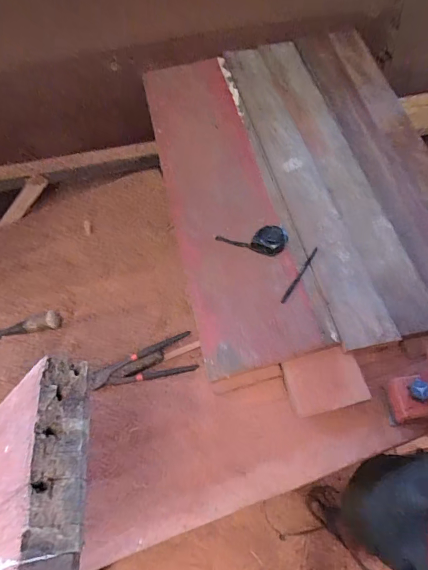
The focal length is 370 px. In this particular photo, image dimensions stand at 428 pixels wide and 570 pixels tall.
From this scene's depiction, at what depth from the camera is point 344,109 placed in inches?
39.38

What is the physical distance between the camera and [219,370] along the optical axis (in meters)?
0.722

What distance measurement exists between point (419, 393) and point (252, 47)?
1130 mm

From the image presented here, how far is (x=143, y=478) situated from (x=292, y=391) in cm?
31.2

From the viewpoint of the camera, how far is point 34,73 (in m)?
1.114

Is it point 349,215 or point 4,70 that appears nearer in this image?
point 349,215

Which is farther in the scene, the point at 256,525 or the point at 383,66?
the point at 383,66

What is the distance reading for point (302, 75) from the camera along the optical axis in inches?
44.29

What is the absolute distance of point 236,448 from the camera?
70.0 centimetres

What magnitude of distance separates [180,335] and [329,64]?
0.896 m

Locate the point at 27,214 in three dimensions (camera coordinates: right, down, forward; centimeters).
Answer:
(-58.4, -22.5, 124.4)

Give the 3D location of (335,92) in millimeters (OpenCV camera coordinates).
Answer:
(341, -539, 1010)

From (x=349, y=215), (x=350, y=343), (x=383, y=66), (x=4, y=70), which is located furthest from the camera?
(x=383, y=66)

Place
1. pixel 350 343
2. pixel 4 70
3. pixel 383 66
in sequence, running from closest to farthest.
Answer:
pixel 350 343 < pixel 4 70 < pixel 383 66

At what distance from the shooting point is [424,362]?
744mm

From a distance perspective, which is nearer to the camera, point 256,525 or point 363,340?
point 363,340

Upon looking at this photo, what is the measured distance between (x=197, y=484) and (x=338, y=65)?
113.6cm

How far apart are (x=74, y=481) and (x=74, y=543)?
0.098 ft

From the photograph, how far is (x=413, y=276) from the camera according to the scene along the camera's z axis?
796 millimetres

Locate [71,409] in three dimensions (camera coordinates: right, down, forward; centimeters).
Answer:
(-8.9, 7.8, 24.7)

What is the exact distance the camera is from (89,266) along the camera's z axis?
3.315 ft

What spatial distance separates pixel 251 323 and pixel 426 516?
0.420m

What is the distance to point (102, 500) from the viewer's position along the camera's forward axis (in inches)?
27.43
